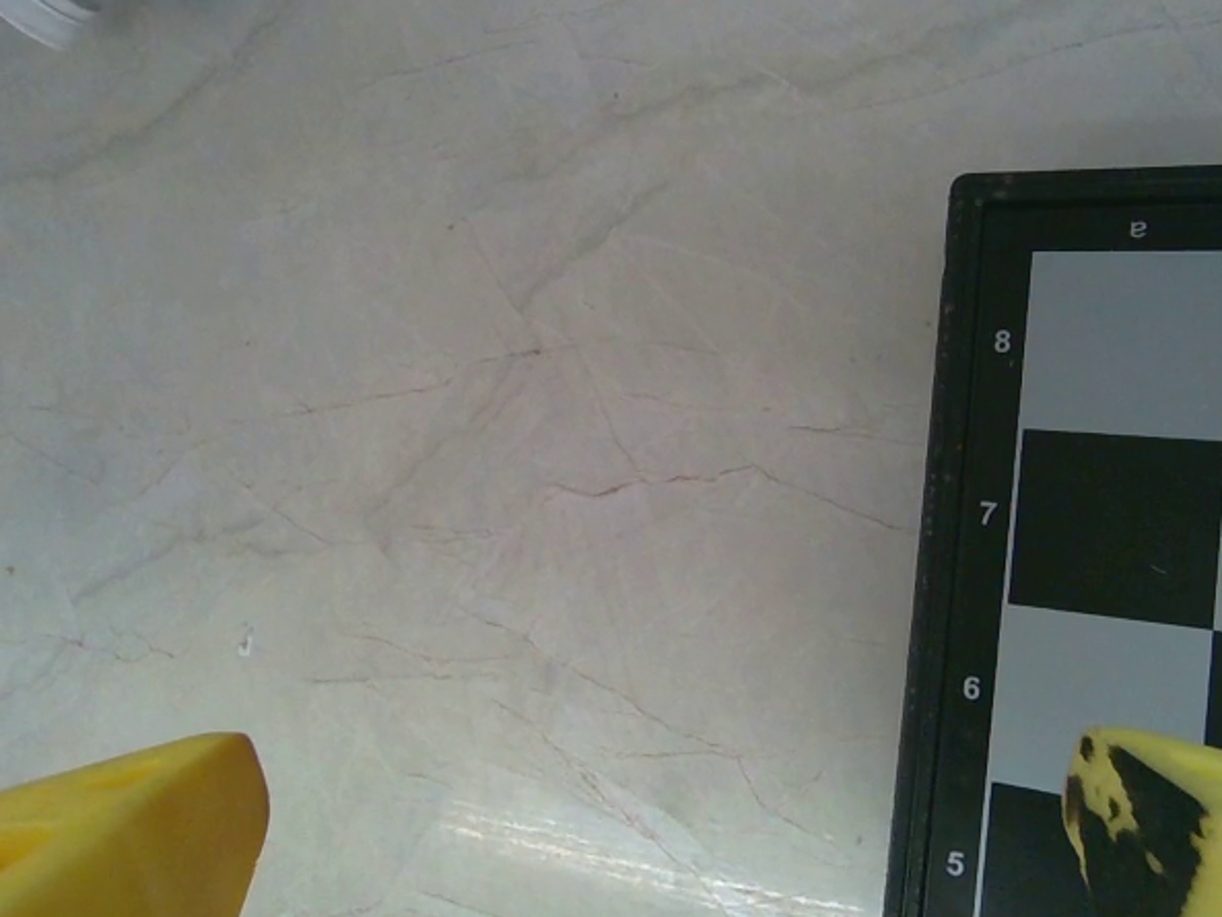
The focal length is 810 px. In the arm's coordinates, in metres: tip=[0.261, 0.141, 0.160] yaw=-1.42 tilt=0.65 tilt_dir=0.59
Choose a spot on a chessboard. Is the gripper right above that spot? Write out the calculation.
Chessboard: at (1155, 489)
Spot straight below the gripper: (821, 646)
Error right in the picture ~ 0.078 m
Error up in the picture ~ 0.038 m
Picture right, in the arm's axes = (cos(yaw), sin(yaw)) = (cos(-1.42), sin(-1.42)) = (0.150, -0.989)
Picture up, in the arm's axes = (-sin(yaw), cos(yaw)) = (0.989, 0.150)
Move = error right * picture right + error up * picture up = 0.078 * (0.150, -0.989) + 0.038 * (0.989, 0.150) = (0.049, -0.071) m
New position = tip + move = (0.261, 0.141) + (0.049, -0.071) = (0.310, 0.070) m
Length of the move = sqrt(0.049**2 + (-0.071)**2) = 0.086 m
Lined up (within 0.02 m)? 0.086 >= 0.02, so no
